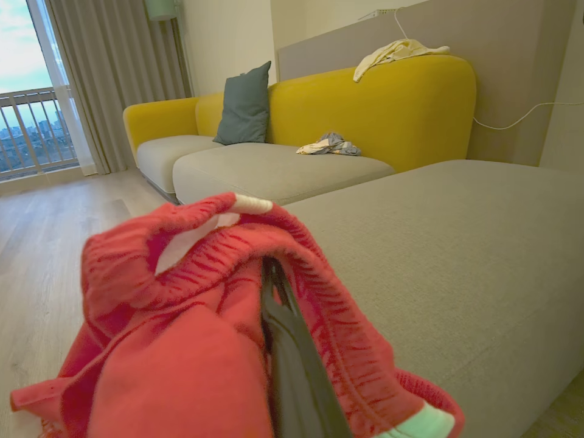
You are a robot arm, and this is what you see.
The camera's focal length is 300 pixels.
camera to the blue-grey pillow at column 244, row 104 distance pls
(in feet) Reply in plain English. 5.7ft.
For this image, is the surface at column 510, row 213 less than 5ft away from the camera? Yes
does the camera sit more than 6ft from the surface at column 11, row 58 Yes
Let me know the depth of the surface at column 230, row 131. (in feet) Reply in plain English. It's 6.0ft away.
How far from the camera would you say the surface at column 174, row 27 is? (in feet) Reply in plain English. 10.3ft, roughly.
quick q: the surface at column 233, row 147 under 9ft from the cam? Yes
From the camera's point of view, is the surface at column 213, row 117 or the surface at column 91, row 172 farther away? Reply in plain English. I think the surface at column 91, row 172.
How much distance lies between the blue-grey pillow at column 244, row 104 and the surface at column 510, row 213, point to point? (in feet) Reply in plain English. Around 4.9ft.
